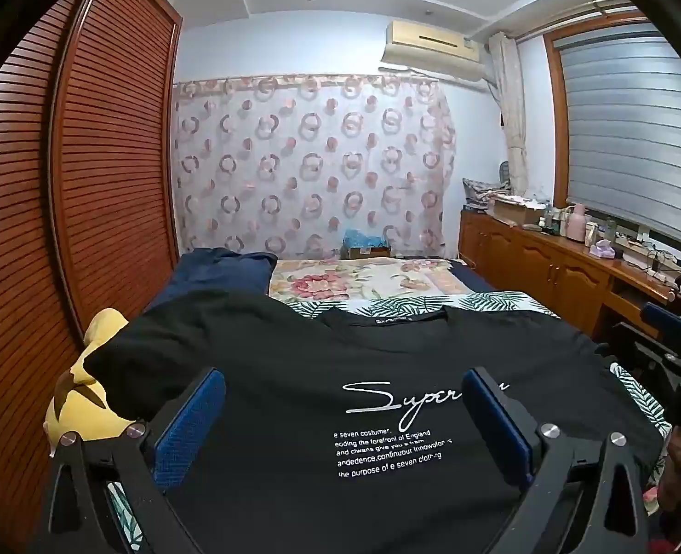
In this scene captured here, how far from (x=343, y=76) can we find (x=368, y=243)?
131.9 centimetres

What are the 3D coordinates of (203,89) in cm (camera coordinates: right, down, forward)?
(-103.4, -143.0, 163.0)

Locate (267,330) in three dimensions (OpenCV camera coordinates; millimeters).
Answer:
(-84, 61, 319)

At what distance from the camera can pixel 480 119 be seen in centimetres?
197.8

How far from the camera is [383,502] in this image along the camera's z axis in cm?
16.0

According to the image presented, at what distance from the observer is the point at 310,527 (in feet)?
0.459

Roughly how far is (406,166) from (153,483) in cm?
225.5

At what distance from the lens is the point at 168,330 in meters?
0.267

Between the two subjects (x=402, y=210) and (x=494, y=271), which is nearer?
(x=494, y=271)

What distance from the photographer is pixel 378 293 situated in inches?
45.49

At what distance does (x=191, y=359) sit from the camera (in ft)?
0.780

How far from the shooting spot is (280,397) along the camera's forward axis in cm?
24.6

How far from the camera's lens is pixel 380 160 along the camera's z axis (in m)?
2.015

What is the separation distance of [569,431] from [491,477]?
0.110 metres

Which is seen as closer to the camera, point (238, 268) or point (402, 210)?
point (238, 268)

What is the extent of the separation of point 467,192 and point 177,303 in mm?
2353

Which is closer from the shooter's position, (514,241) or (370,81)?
(514,241)

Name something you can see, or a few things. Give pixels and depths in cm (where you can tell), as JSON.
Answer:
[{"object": "leaf-print sheet", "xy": [487, 301], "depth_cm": 48.4}, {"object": "navy garment", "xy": [221, 271], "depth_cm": 38.6}, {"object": "cluttered wooden cabinet", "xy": [556, 257], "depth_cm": 123.8}, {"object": "floral blanket", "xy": [363, 279], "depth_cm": 130.7}, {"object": "slatted wardrobe", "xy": [74, 189]}, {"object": "black T-shirt", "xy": [303, 359], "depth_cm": 30.9}]
